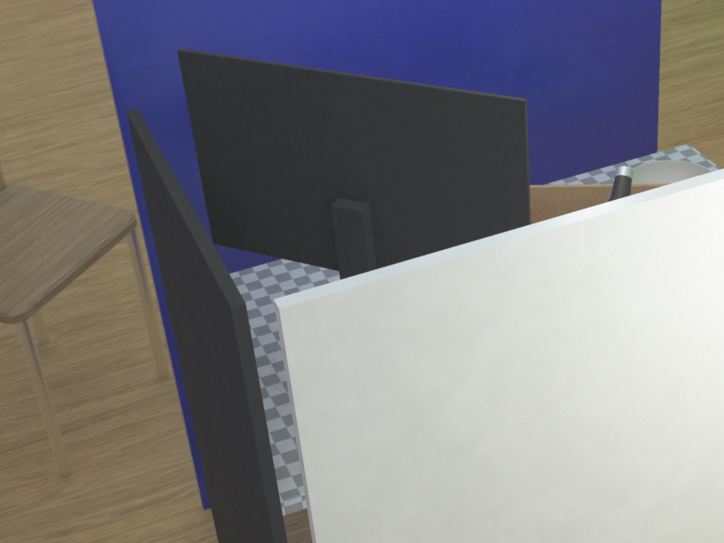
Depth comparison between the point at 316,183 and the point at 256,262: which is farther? the point at 256,262
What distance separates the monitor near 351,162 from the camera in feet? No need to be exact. 7ft
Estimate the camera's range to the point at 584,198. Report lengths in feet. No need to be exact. 8ft
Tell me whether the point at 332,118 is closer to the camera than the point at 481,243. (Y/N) N
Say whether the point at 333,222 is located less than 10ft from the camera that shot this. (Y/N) Y
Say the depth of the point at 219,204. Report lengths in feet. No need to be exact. 7ft
